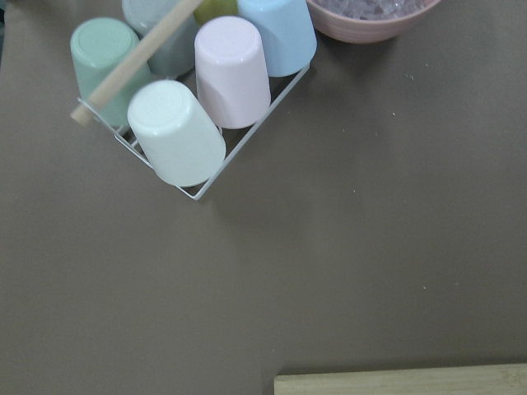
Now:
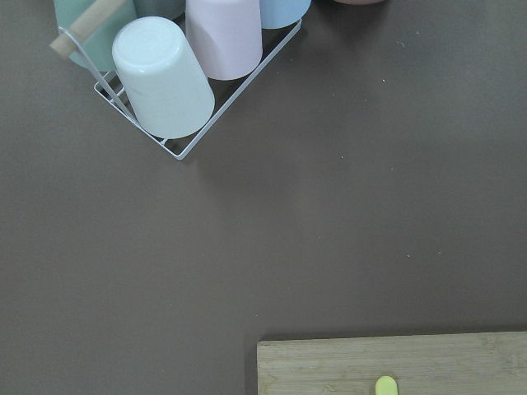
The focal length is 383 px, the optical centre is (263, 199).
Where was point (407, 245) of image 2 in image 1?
[422, 278]
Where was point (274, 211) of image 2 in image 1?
[289, 248]
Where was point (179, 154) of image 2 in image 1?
[195, 195]
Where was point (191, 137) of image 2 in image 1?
[205, 181]
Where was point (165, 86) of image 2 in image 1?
[177, 145]
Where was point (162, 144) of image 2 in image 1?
[179, 187]
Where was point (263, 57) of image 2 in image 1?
[273, 99]
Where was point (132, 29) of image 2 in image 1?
[145, 94]
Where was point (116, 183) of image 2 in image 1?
[138, 225]
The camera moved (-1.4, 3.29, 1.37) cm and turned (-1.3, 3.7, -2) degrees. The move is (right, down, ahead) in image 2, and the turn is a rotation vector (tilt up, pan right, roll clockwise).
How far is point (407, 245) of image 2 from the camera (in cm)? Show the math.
In image 1: (422, 278)
Lens distortion: small
Corrected for the turn = (422, 278) rotated by (1.3, -3.7, 2) degrees = (390, 272)
Shift in y = 272 − 245 = 27 px
Pixels from centre = 272 − 199 = 73 px
Depth = (focal length × move down − pixels from centre × move ahead) / shift = (383 × 3.29 − 73 × 1.37) / 27 = (1260.07 − 100.01) / 27 = 1160.06 / 27 = 43.0 cm
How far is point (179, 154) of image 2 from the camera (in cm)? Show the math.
In image 1: (195, 195)
Lens distortion: small
Corrected for the turn = (195, 195) rotated by (1.3, -3.7, 2) degrees = (169, 183)
Shift in y = 183 − 154 = 29 px
Pixels from centre = 183 − 199 = -16 px
Depth = (focal length × move down − pixels from centre × move ahead) / shift = (383 × 3.29 − (-16) × 1.37) / 29 = (1260.07 − (-21.92)) / 29 = 1281.99 / 29 = 44.2 cm
